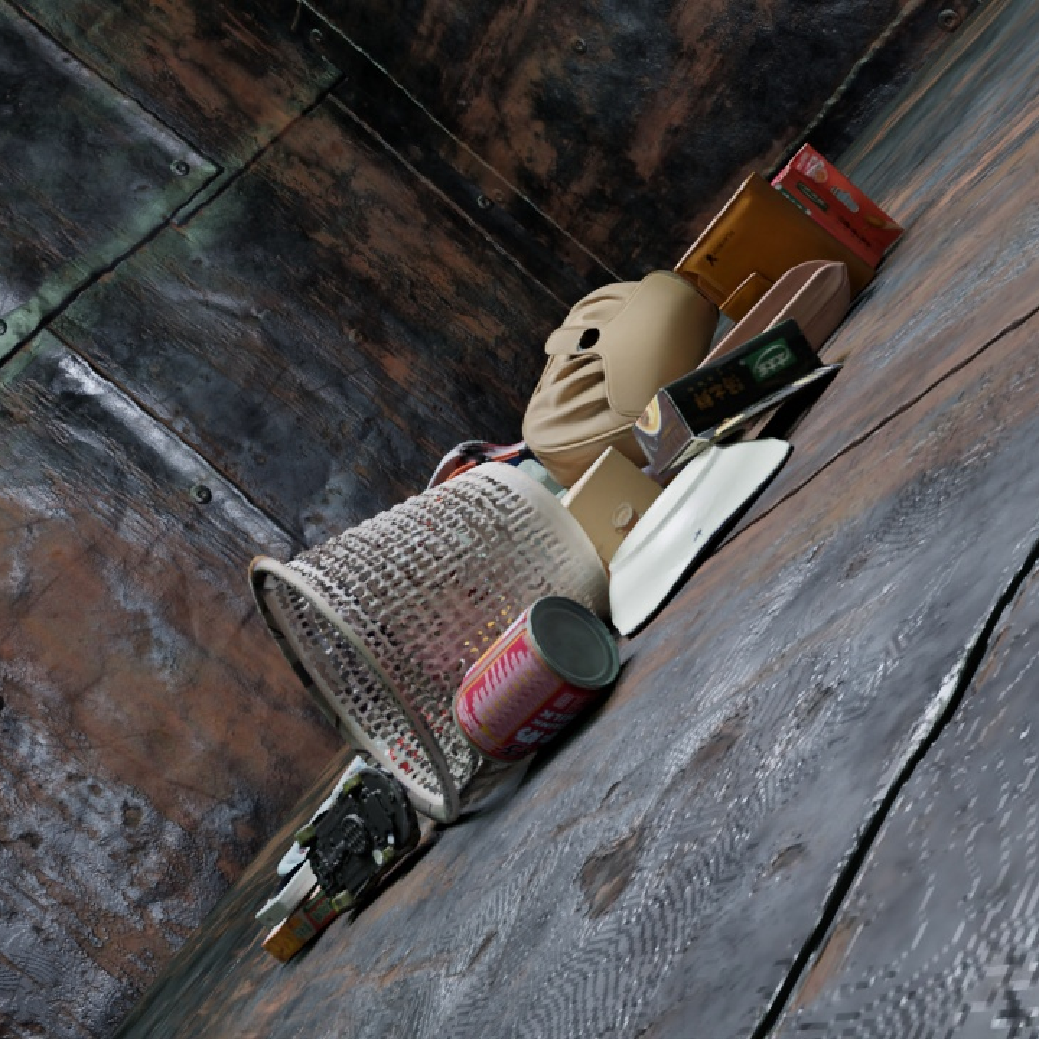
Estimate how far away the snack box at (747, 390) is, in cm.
94.1
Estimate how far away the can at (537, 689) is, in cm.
79.9
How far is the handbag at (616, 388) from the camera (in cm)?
113.3
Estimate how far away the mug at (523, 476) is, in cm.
117.6
